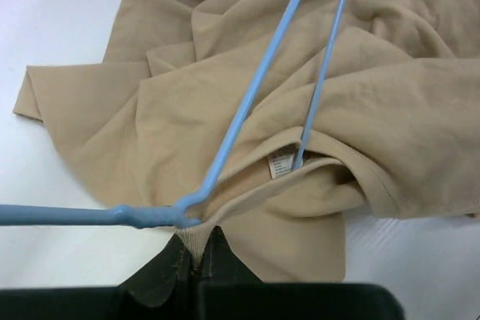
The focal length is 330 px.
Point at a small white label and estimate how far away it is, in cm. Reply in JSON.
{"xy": [281, 159], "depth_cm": 23.3}
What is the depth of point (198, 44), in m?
0.246
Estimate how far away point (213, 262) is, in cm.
9.6
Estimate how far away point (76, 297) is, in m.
0.033
